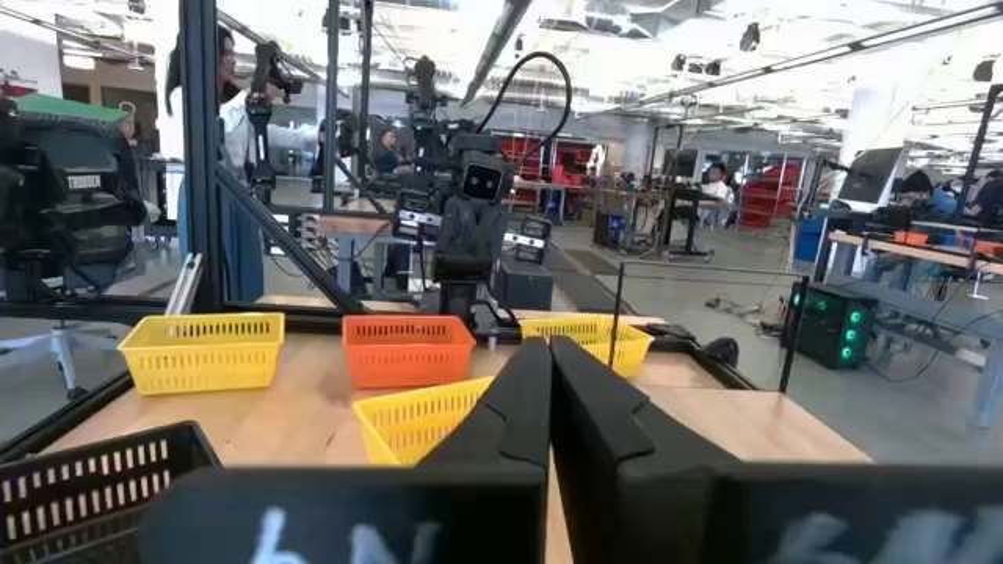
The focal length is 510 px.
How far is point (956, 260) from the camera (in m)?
2.687
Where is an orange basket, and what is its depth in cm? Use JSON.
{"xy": [409, 351], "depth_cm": 59.6}
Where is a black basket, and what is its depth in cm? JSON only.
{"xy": [79, 491], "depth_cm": 34.8}
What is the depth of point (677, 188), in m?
4.916
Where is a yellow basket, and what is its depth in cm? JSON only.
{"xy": [193, 353], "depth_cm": 53.4}
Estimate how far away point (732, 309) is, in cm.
427.9
